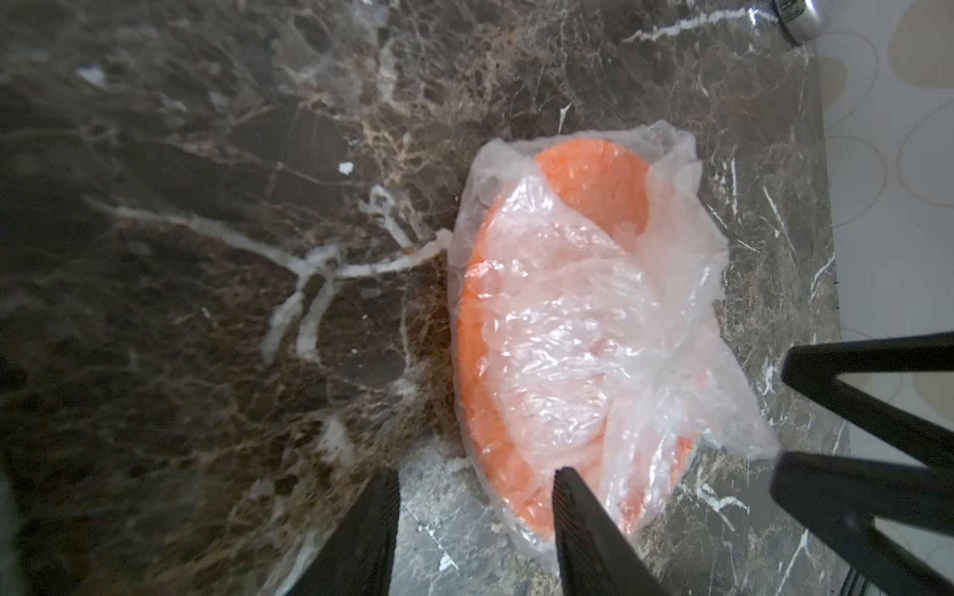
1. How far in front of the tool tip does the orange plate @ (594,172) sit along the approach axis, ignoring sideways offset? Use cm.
7.3
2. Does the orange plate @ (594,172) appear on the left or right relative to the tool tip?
right
